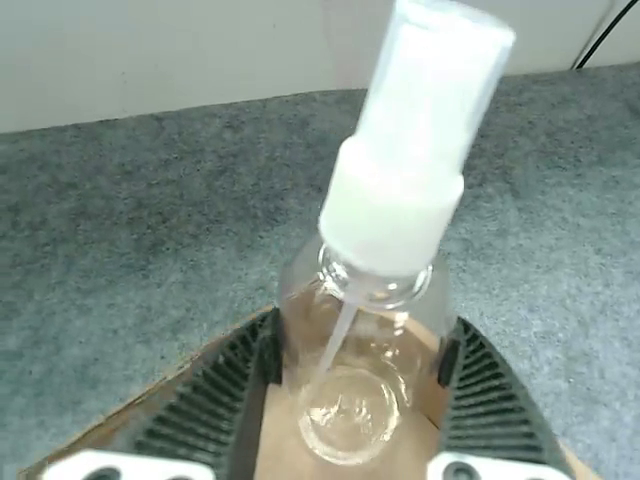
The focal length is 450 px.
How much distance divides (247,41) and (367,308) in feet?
0.66

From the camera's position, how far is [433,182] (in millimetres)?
81

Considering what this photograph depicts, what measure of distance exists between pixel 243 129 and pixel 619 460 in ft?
0.76

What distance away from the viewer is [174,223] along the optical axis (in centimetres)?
21.5

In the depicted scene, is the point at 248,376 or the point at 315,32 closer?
the point at 248,376

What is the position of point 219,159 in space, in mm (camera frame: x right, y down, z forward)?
(-60, -43, 241)

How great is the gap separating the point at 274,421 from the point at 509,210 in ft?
0.52

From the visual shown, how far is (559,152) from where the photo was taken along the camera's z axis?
10.50 inches

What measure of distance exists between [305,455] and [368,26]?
226mm

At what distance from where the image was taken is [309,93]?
278 millimetres

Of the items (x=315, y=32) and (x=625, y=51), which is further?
(x=625, y=51)

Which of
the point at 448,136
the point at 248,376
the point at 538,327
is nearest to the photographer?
the point at 448,136

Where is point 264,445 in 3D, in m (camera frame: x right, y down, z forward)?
(-0.024, 0.073, 0.160)

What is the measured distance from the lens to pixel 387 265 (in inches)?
3.61

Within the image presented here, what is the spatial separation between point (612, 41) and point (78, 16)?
1.114 feet

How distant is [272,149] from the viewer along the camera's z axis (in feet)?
0.81

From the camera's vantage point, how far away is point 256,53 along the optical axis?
25.5 cm

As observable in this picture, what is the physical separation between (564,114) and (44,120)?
309mm

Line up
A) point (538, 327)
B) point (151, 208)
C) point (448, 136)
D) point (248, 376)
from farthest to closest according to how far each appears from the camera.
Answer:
point (151, 208), point (538, 327), point (248, 376), point (448, 136)

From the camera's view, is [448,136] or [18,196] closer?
[448,136]

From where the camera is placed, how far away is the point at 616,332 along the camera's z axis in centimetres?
20.0

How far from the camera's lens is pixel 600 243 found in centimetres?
22.9

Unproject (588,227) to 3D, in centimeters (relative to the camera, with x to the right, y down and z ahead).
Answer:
(13.3, -0.7, 23.5)
